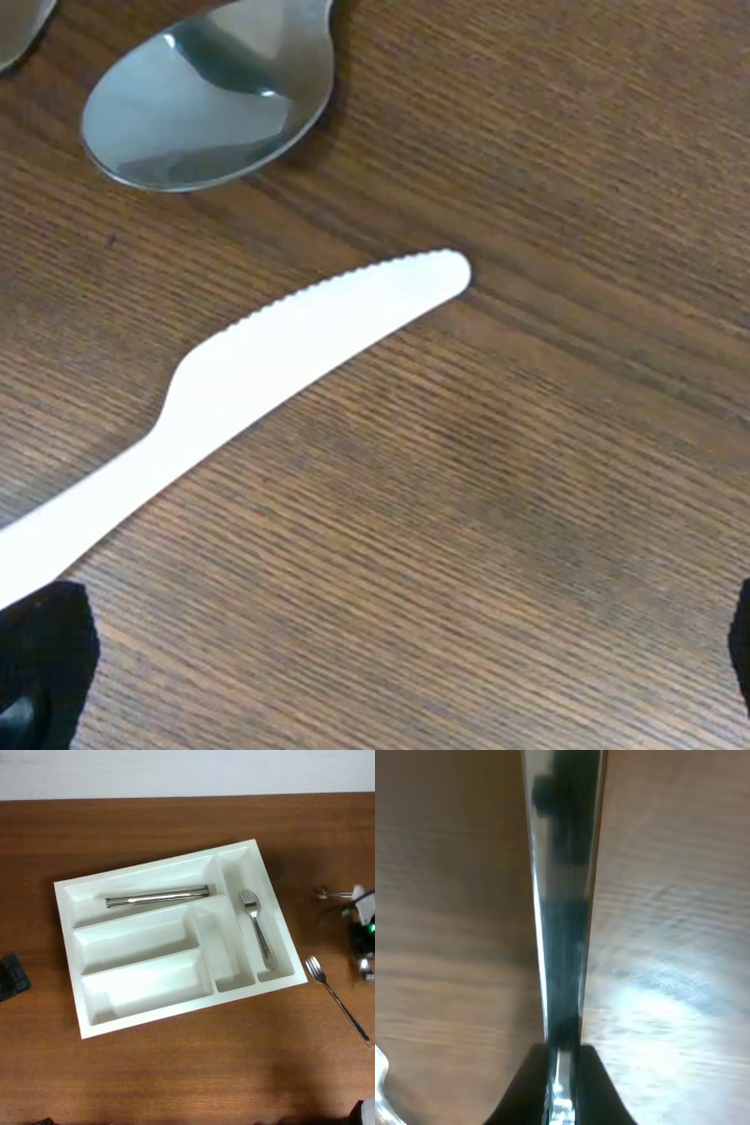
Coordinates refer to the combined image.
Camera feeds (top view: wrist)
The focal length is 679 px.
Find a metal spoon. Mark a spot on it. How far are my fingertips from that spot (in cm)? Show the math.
Where the fingertips would meet: pixel (413, 615), depth ≈ 9.5 cm
Metal spoon: pixel (211, 105), depth ≈ 15.0 cm
Forward = object depth - fingertip depth = 15.0 - 9.5 = 5.5 cm
Right of the fingertips ≈ -4.5 cm
Down from the fingertips ≈ -9.4 cm
Total distance = sqrt(forward^2 + right^2 + down^2) = sqrt(5.5^2 + (-4.5)^2 + (-9.4)^2) = 11.8 cm
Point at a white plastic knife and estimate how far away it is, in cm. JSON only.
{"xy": [186, 407], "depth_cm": 16.0}
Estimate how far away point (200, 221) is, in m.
0.17
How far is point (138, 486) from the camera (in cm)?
15.9
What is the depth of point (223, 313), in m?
0.16
